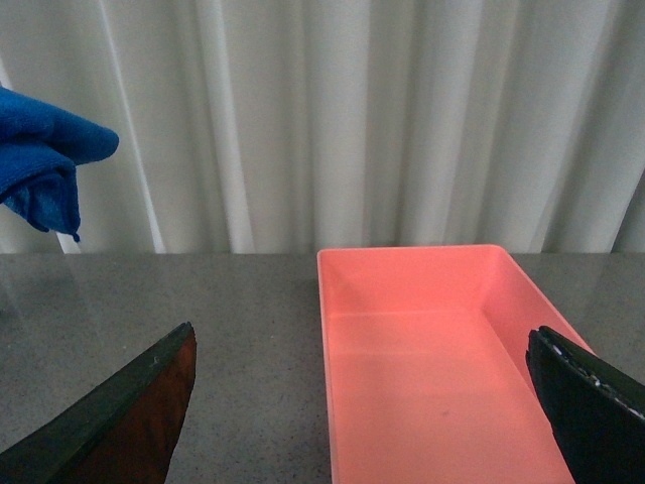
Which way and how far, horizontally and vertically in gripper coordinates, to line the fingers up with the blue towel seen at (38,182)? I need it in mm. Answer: The gripper should go 201 mm left and 27 mm down.
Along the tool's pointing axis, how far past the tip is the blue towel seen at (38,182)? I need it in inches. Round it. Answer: Close to 7 in.
